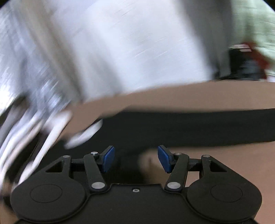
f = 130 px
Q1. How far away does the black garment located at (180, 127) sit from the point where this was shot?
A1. About 28.3 cm.

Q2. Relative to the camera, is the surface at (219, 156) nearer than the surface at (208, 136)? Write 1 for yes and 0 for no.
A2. 1

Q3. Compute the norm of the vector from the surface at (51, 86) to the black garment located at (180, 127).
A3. About 114.6 cm.

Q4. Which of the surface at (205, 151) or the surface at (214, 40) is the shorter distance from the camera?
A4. The surface at (205, 151).

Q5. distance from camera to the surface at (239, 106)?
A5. About 24.8 cm.

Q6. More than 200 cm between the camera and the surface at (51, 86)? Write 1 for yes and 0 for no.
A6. 0

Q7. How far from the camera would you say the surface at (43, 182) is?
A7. About 5.0 cm.

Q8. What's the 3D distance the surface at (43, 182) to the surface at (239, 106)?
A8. About 38.3 cm.

